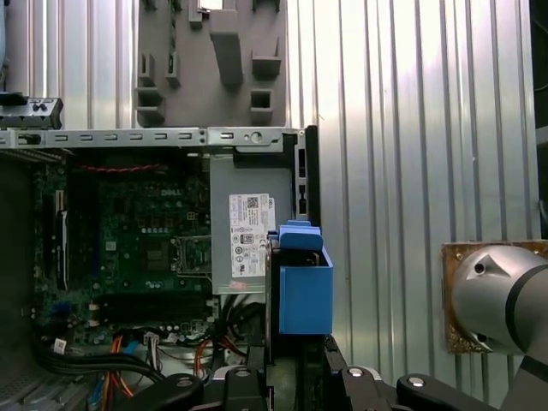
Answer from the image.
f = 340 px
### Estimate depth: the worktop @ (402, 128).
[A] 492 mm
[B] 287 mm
[A]

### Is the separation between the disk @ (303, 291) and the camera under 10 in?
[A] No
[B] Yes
[B]

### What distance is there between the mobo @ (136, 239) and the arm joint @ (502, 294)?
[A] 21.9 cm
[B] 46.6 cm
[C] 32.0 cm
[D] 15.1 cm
[B]

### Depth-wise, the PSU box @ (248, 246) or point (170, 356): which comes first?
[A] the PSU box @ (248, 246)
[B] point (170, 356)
[A]

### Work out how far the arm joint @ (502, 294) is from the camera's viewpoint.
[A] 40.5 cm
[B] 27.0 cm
[A]

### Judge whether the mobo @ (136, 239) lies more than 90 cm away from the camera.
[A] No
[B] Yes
[A]

